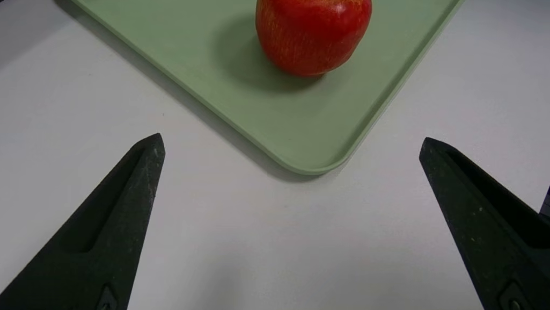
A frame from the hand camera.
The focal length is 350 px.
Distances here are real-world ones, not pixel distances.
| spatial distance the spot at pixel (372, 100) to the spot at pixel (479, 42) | 0.142 m |
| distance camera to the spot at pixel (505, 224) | 0.082 m |
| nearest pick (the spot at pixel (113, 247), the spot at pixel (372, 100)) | the spot at pixel (113, 247) |
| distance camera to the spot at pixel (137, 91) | 0.244 m |
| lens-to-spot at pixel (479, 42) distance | 0.327 m |
